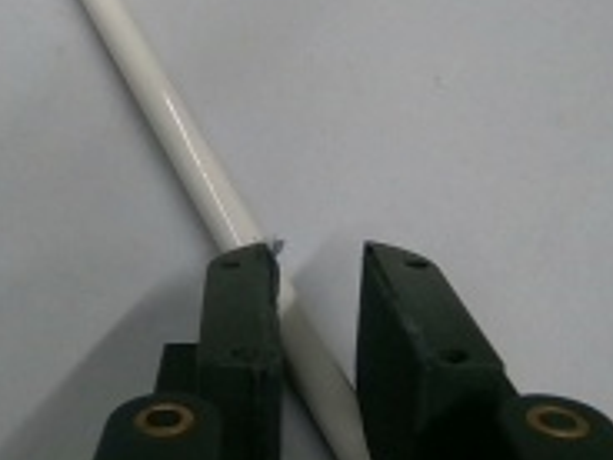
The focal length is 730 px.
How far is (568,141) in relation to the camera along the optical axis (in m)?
0.14

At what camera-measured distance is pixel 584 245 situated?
0.445 feet

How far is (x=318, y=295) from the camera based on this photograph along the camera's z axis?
0.12 m

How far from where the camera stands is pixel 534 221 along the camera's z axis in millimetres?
135

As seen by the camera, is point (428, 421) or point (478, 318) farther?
point (478, 318)

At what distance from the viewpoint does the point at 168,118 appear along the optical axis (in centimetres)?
12.6

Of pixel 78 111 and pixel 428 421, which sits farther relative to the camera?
pixel 78 111

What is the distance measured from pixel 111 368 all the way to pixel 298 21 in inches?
2.94

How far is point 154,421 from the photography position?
69 millimetres

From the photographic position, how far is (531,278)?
130 mm

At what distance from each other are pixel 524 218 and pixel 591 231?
0.01 meters

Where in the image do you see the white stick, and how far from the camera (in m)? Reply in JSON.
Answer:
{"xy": [158, 111], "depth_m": 0.127}

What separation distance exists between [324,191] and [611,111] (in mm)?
63

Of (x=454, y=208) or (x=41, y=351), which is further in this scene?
(x=454, y=208)

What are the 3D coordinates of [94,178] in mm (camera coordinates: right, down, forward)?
(-36, -9, 120)

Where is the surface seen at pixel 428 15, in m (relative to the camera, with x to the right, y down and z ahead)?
(0.024, -0.043, 0.148)

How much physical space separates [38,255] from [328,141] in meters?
0.05

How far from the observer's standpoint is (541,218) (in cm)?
13.6
